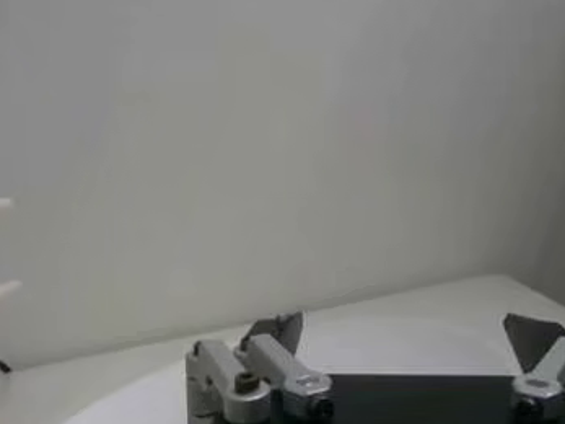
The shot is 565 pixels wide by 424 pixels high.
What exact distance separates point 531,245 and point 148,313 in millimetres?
508

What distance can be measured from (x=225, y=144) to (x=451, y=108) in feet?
0.972

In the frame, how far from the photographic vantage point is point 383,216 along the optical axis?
27.07 inches

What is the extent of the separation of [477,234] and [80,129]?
0.514m

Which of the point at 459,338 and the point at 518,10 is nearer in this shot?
the point at 459,338

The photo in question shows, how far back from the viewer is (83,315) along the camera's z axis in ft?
2.278

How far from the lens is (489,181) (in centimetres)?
68.7

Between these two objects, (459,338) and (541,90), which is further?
(541,90)

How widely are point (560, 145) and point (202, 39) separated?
493mm

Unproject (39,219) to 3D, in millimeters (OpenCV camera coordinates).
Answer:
(-279, 8, 687)

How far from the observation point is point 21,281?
692mm

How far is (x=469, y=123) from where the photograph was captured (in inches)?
26.81

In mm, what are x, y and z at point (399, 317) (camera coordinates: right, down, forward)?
(133, 119, 593)

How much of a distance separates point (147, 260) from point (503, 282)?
0.440 metres

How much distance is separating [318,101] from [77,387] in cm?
41.1

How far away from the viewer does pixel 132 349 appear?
0.679 m

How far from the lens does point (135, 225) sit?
27.02 inches

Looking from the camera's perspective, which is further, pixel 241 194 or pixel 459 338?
pixel 241 194

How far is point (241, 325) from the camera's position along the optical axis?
2.243ft

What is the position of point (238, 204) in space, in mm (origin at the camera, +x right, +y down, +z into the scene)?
(-51, -10, 684)

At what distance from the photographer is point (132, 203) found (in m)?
0.684
